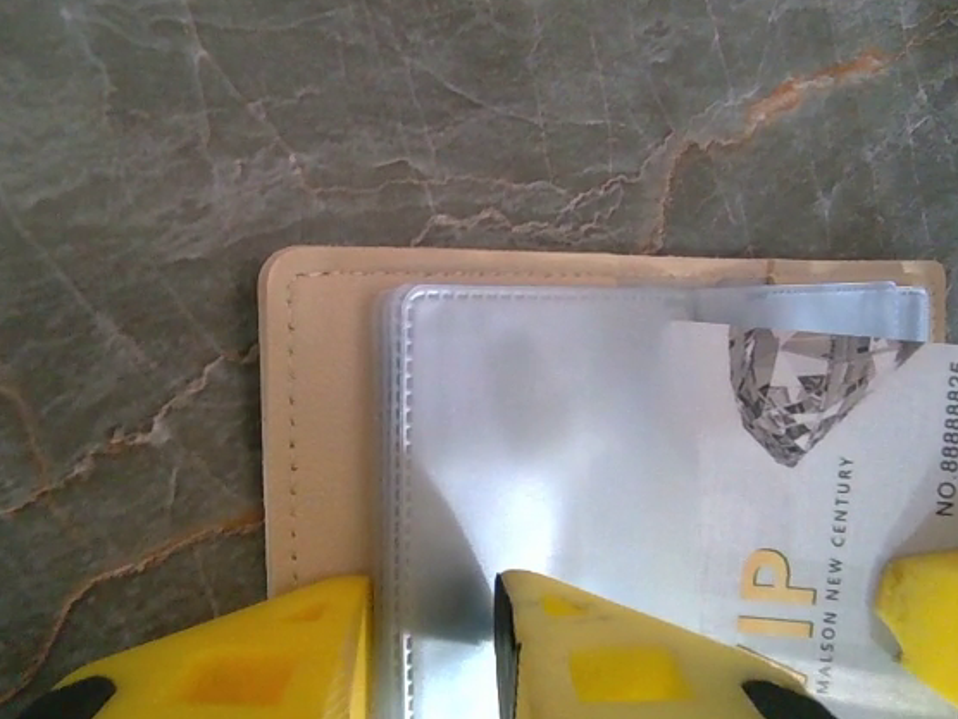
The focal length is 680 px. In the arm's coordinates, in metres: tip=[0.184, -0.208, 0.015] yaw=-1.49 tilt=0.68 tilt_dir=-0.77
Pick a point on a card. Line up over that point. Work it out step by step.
Card: at (848, 514)
Where the gripper would land: (434, 609)
Offset right in the picture ≈ 0.065 m
Offset up in the picture ≈ 0.008 m
Picture right, in the arm's axes = (cos(yaw), sin(yaw)) = (cos(-1.49), sin(-1.49)) = (0.081, -0.997)
Picture up, in the arm's axes = (-sin(yaw), cos(yaw)) = (0.997, 0.081)
Move = offset right × picture right + offset up × picture up = 0.065 × (0.081, -0.997) + 0.008 × (0.997, 0.081) = (0.013, -0.064) m
New position = tip + move = (0.184, -0.208) + (0.013, -0.064) = (0.197, -0.272) m
Distance to move = √(0.013² + (-0.064)²) = 0.065 m
Lined up already (within 0.02 m)? 0.065 ≥ 0.02, so no
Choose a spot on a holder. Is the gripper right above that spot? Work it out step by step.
Holder: at (323, 428)
Where the gripper would land: (434, 609)
Offset right in the picture ≈ -0.014 m
Offset up in the picture ≈ 0.025 m
Picture right, in the arm's axes = (cos(yaw), sin(yaw)) = (cos(-1.49), sin(-1.49)) = (0.081, -0.997)
Picture up, in the arm's axes = (-sin(yaw), cos(yaw)) = (0.997, 0.081)
Move = offset right × picture right + offset up × picture up = -0.014 × (0.081, -0.997) + 0.025 × (0.997, 0.081) = (0.024, 0.016) m
New position = tip + move = (0.184, -0.208) + (0.024, 0.016) = (0.208, -0.192) m
Distance to move = √(0.024² + 0.016²) = 0.029 m
Lined up (within 0.02 m)? 0.029 ≥ 0.02, so no
